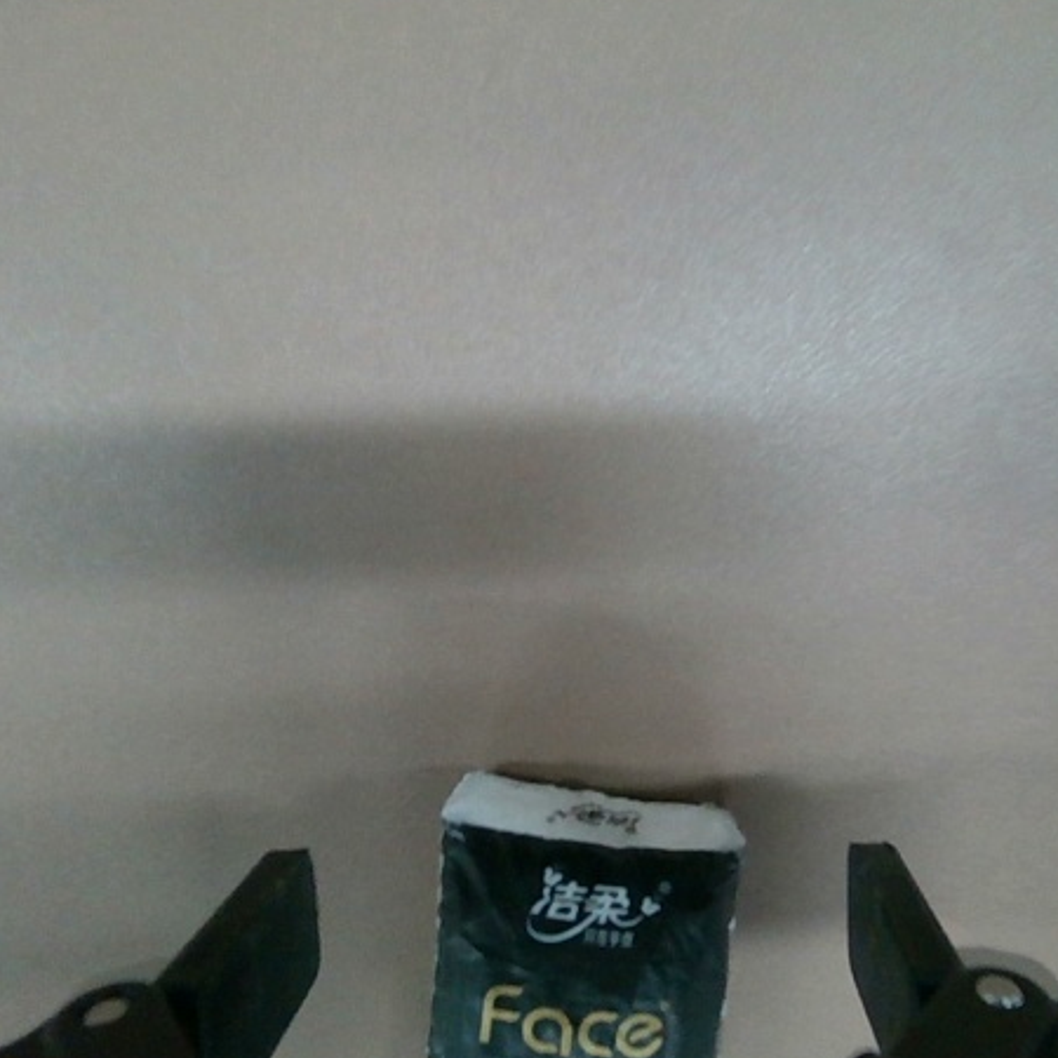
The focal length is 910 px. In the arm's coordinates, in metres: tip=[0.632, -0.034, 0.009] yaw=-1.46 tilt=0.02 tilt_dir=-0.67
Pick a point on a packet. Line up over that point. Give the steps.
Packet: pixel (570, 967)
Spot straight below the gripper: (583, 863)
Gap right in the image ≈ -0.003 m
Gap up in the image ≈ -0.014 m
Image right, in the arm's axes = (cos(yaw), sin(yaw)) = (cos(-1.46), sin(-1.46)) = (0.111, -0.994)
Image up, in the arm's axes = (-sin(yaw), cos(yaw)) = (0.994, 0.111)
Move = gap right × image right + gap up × image up = -0.003 × (0.111, -0.994) + (-0.014) × (0.994, 0.111) = (-0.014, 0.001) m
Target = tip + move = (0.632, -0.034) + (-0.014, 0.001) = (0.618, -0.033) m
Length of the move = √((-0.014)² + 0.001²) = 0.014 m
Lined up already (within 0.02 m)? 0.014 < 0.02, so yes
